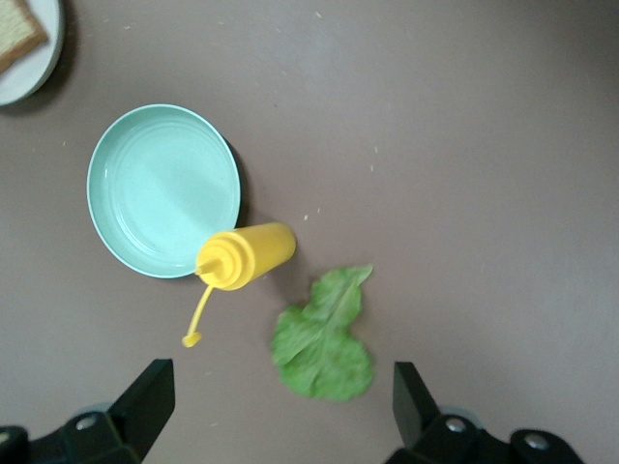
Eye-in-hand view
Is the mint-green plate at (164, 186) supposed to come closer to the camera or go farther from the camera to get to the yellow squeeze bottle? Answer: closer
Toward the yellow squeeze bottle, does the mint-green plate at (164, 186) need to move up or down in the image? Answer: down
Looking at this photo, which direction (right or left) should the gripper shift to avoid the yellow squeeze bottle? Answer: right
Quick one: is the gripper right or left of the mint-green plate at (164, 186) in the frame? Answer: right
